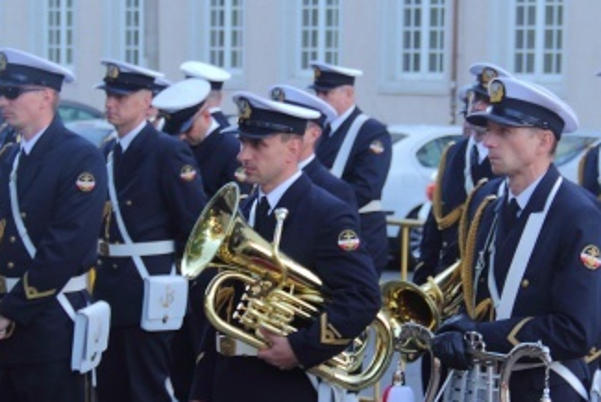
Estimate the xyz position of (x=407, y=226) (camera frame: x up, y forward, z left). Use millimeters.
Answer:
(-185, 13859, -768)

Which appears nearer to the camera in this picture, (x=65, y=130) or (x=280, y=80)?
(x=65, y=130)

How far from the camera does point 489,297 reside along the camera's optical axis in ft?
20.6

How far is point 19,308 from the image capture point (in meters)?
7.62

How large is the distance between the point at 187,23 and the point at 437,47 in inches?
235

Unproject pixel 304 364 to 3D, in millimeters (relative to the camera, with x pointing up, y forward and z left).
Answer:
(-555, 6601, -12)

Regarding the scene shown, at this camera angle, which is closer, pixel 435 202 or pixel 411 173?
pixel 435 202

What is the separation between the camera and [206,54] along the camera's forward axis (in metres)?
34.9

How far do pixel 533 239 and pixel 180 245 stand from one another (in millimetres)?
3630

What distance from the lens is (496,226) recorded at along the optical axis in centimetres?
634

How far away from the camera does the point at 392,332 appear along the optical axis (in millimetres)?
6827

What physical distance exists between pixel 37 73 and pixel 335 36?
81.9 feet

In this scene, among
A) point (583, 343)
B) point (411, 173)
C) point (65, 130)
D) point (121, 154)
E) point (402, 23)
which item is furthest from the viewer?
point (402, 23)

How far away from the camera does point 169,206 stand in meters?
9.37

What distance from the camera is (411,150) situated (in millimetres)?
21084

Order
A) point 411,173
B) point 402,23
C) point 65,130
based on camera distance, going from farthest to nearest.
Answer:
point 402,23 > point 411,173 > point 65,130

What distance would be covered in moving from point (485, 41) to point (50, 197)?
22.5m

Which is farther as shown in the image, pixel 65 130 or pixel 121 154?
pixel 121 154

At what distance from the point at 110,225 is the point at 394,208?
1119 centimetres

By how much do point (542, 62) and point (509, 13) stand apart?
0.95m

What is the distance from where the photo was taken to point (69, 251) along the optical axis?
767cm

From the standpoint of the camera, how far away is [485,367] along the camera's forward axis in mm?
5917

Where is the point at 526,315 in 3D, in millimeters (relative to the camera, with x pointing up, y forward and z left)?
(-364, 6128, -717)
